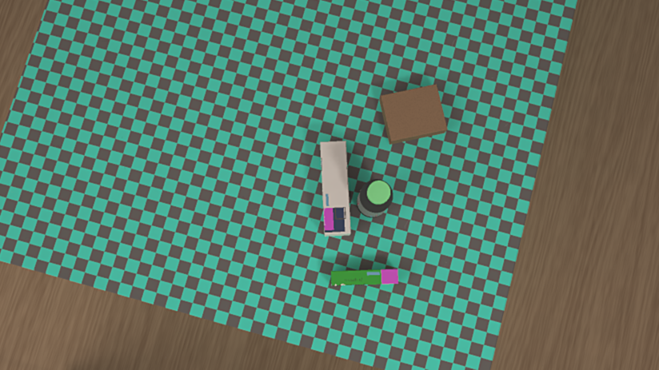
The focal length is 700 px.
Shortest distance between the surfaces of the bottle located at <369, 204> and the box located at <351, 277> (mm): 77
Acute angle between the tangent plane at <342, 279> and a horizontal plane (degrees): 0
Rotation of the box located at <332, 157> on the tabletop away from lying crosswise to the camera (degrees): 87
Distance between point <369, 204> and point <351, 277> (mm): 121
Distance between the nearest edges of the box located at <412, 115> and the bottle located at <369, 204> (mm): 70
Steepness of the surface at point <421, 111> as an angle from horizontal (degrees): 0
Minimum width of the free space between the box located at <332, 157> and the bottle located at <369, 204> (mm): 13
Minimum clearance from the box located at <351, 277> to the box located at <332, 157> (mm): 52
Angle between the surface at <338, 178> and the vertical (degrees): 90
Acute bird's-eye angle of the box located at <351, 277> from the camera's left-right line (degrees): 2
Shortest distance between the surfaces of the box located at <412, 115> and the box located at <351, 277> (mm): 188
